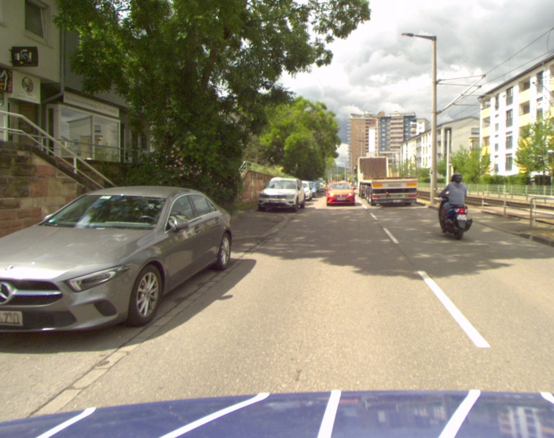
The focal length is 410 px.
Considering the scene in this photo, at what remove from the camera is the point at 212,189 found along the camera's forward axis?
12.7 metres

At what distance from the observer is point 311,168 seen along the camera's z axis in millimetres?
43260

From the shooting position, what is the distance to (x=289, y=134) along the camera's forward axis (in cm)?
4041

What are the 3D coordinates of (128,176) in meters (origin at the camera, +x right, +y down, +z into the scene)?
(-4.45, -1.35, 13.40)

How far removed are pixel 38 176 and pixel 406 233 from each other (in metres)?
8.58

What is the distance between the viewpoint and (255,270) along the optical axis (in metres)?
7.85

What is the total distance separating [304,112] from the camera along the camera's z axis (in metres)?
42.0

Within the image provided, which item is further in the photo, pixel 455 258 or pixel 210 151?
pixel 210 151

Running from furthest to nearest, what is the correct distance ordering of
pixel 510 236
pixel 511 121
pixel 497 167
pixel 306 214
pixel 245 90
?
pixel 497 167 > pixel 511 121 > pixel 306 214 > pixel 245 90 > pixel 510 236

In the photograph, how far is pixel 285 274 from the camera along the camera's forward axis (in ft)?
24.5

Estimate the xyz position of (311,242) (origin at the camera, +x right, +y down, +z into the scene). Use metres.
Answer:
(0.99, 0.62, 11.13)

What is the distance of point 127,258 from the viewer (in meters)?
4.68

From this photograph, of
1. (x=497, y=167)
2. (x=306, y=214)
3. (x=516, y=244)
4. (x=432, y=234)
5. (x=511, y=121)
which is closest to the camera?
(x=516, y=244)

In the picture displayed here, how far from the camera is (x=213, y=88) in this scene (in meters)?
13.9

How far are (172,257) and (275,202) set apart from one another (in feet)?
46.1

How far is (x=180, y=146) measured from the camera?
476 inches

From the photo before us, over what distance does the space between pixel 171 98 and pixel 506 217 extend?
473 inches

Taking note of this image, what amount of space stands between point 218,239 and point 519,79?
49.8 meters

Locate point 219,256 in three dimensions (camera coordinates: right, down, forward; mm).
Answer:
(-893, 601, 7133)

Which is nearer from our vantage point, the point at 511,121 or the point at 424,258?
the point at 424,258

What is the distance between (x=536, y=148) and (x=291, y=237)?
40153 mm

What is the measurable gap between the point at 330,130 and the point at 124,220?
3808 cm

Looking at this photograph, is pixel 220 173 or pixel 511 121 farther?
pixel 511 121
